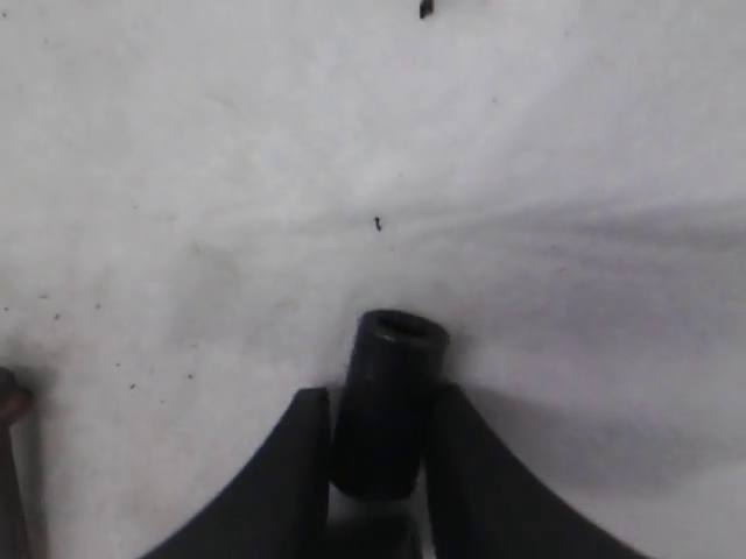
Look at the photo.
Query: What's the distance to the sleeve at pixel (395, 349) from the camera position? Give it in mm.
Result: 104 mm.
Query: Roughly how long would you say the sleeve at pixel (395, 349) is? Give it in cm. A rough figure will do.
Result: 4 cm.
